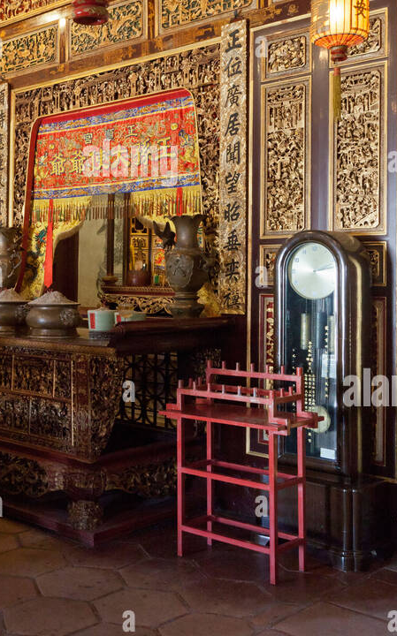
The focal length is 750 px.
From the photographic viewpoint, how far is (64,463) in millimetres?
3772

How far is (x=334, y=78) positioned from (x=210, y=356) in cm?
167

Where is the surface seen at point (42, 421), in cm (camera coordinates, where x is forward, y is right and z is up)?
(397, -81, -53)

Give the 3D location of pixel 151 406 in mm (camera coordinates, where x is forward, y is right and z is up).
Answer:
(4857, -301, -545)

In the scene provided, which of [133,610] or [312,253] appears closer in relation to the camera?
[133,610]

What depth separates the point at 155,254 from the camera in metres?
5.10

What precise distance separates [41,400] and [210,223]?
142cm

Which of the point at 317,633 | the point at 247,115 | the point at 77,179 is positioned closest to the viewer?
the point at 317,633

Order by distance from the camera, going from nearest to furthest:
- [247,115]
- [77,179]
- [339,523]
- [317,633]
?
[317,633], [339,523], [247,115], [77,179]

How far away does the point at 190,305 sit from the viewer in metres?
4.32

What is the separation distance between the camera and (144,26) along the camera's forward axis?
15.6 ft

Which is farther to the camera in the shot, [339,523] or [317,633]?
[339,523]

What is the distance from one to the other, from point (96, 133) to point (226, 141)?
120cm

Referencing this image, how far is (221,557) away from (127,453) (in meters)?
0.71

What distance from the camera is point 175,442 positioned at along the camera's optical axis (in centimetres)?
425

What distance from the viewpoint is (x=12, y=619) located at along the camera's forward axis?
9.05 ft

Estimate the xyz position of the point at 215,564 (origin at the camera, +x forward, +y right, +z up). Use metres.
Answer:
(3.44, 0.06, -1.03)

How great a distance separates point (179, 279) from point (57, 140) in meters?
1.80

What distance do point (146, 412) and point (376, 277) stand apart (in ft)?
5.97

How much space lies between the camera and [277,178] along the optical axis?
4.11 meters

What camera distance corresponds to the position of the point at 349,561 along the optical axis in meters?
3.46

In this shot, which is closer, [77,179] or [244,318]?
[244,318]

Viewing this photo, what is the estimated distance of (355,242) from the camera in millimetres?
3637
